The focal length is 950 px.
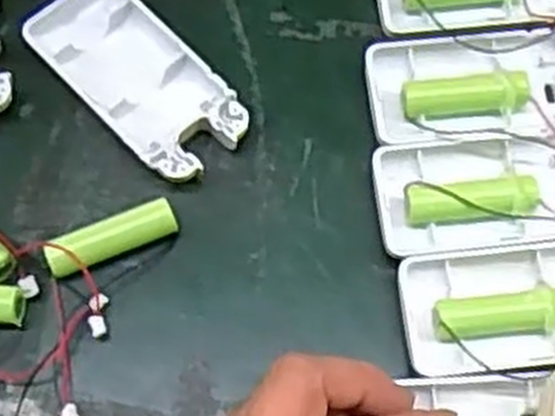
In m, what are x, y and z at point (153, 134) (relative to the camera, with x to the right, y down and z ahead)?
(-0.048, -0.028, 0.371)

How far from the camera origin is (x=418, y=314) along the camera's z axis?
1.119 ft

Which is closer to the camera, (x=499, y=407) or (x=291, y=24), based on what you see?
(x=499, y=407)

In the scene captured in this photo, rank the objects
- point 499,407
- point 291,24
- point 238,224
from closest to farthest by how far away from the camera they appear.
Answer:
point 499,407 → point 238,224 → point 291,24

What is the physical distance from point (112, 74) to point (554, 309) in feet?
0.63

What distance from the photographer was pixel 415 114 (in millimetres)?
373

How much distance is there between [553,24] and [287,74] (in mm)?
109

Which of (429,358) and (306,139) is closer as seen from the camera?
(429,358)

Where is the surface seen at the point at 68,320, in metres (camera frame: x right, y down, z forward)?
(-0.077, 0.041, 0.344)

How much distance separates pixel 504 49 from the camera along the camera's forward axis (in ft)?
1.25

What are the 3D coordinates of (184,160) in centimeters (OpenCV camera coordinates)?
(-3.5, -1.8, 36.0)

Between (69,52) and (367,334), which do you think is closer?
(367,334)

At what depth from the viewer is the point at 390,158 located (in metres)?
0.36

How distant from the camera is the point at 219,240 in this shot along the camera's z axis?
0.36 meters

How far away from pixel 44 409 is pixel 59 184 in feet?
0.30

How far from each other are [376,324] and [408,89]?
0.09 metres

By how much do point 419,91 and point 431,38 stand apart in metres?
0.02

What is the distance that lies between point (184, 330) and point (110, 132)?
0.08 meters

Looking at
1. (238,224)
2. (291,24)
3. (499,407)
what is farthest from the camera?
(291,24)

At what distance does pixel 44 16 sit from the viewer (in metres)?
0.39

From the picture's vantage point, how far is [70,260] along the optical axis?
0.35m

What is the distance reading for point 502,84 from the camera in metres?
0.37

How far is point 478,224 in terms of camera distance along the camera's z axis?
13.99 inches
